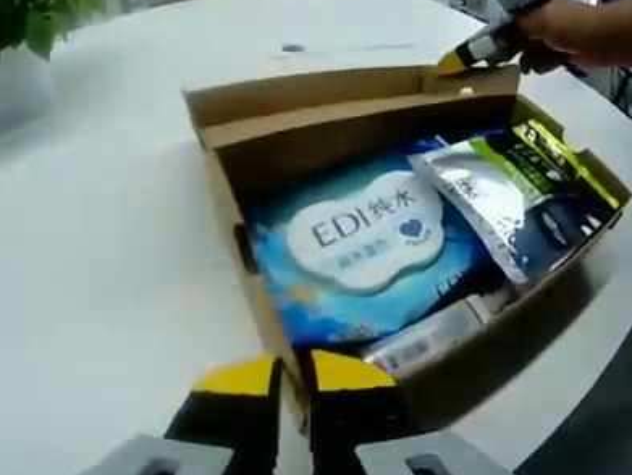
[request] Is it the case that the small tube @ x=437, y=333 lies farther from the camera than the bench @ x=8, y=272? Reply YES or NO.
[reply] NO
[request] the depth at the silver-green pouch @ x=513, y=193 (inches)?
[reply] Estimated at 8.2 in.
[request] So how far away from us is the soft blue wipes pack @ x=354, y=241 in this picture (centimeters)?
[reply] Around 21.3 cm.
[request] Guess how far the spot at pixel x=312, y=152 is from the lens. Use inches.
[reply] It's about 8.8 in away.
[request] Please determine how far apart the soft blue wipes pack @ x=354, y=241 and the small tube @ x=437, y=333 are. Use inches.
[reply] approx 3.0 in
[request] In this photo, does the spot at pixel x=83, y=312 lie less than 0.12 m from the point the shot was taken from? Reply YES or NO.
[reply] NO
